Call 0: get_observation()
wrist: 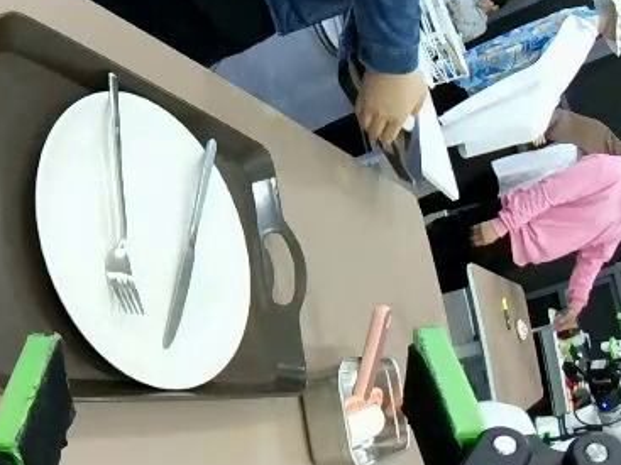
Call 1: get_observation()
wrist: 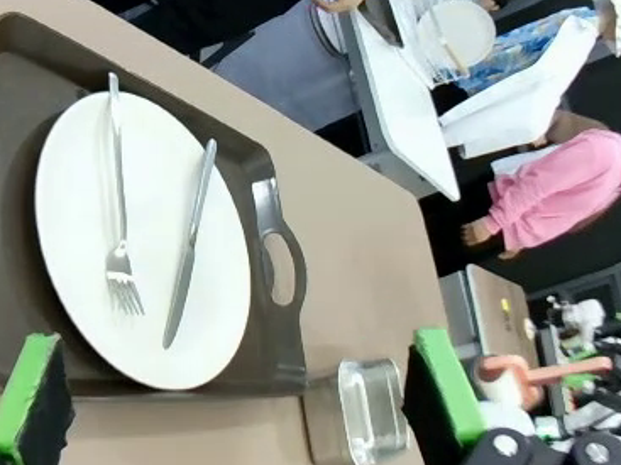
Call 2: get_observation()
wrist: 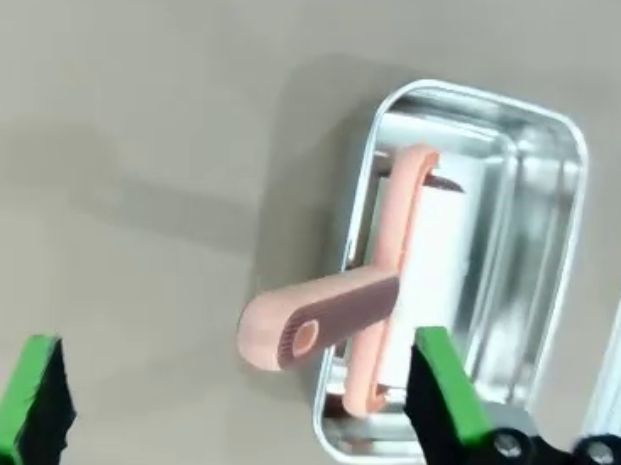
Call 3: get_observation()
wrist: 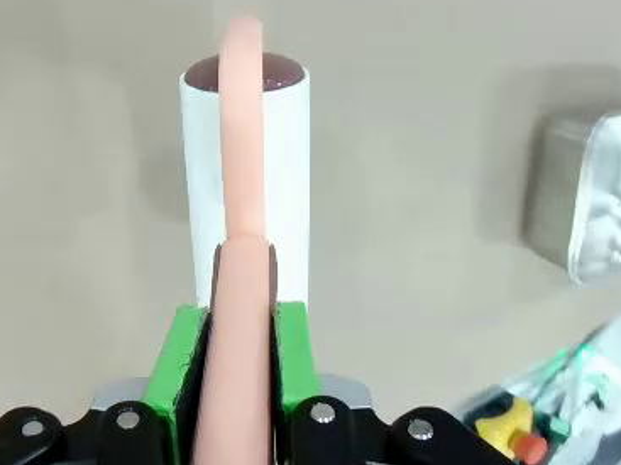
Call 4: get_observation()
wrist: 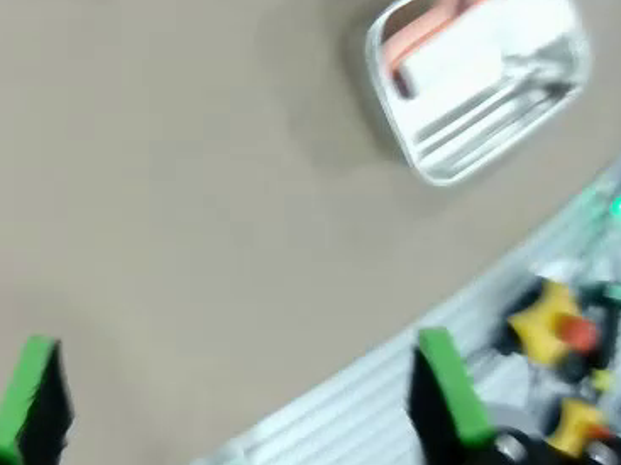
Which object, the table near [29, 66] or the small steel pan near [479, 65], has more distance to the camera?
The small steel pan.
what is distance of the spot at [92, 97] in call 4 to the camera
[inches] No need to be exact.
About 13in.
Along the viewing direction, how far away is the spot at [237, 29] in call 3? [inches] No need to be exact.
About 7in.
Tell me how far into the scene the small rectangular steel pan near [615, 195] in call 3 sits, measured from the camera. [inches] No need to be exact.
About 21in.
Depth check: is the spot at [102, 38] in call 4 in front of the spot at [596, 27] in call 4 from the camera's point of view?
Yes.
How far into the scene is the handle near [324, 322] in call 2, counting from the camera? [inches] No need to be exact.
About 8in.
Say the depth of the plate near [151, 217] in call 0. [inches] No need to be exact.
About 20in.
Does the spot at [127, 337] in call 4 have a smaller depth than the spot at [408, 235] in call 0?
Yes.
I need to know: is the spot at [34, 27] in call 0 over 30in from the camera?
No.
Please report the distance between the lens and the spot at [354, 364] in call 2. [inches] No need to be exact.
About 11in.
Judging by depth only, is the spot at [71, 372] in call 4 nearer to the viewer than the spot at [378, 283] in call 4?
Yes.
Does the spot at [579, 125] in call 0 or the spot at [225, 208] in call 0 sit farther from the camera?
The spot at [579, 125] in call 0.
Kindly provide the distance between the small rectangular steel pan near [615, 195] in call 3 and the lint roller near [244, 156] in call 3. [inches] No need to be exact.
About 18in.
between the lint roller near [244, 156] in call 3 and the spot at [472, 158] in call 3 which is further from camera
The spot at [472, 158] in call 3.
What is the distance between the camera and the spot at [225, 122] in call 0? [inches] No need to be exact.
About 27in.
